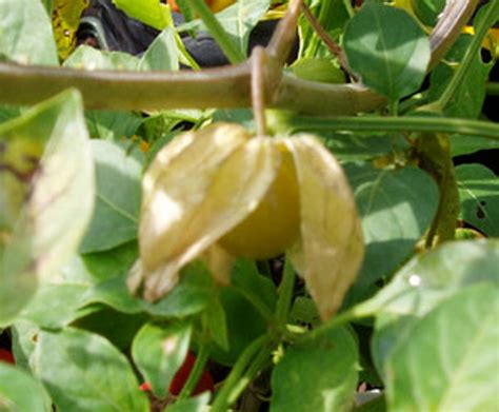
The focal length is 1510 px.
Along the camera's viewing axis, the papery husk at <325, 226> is 0.256 m out.
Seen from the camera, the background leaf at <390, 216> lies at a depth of 0.293 m.
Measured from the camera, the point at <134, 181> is 0.289 m away.
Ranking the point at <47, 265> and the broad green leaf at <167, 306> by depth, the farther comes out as the broad green leaf at <167, 306>.
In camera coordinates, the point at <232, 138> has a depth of 0.262 m.
